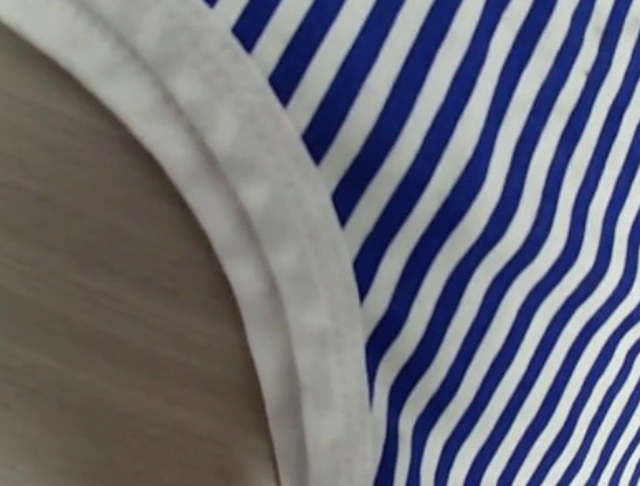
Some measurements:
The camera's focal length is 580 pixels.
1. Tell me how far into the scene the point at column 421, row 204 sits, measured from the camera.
10.2 centimeters.
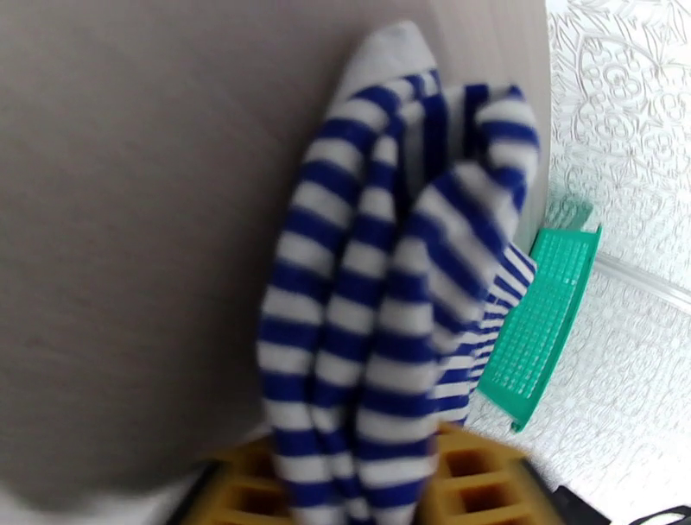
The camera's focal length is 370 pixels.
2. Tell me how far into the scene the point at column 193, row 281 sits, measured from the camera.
6.1 centimeters.
